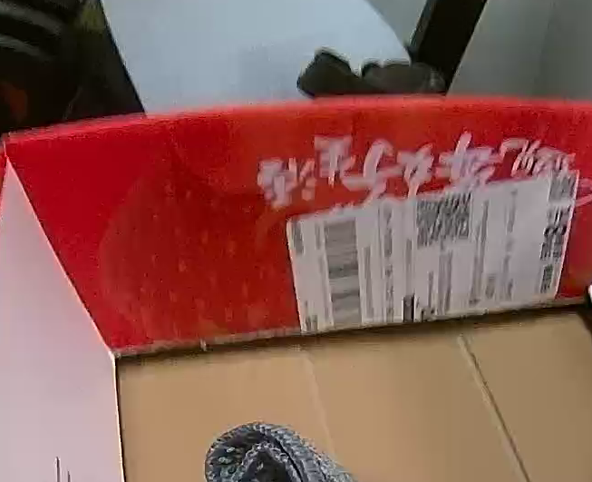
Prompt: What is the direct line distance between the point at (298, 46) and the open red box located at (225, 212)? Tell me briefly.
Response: About 20.6 inches.

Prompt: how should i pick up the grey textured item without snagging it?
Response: grip it gently and lift it straight up so it clears the cardboard sides.

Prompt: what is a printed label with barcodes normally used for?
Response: it's normally scanned to identify or track an item.

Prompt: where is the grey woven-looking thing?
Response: it's in the open box, near the bottom of the view.

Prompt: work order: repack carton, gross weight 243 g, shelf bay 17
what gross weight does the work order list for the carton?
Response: 243 g

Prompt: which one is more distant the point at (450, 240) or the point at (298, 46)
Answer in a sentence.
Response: The point at (298, 46) is further away.

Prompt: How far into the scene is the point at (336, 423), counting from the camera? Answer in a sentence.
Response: I'd estimate 11.2 inches.

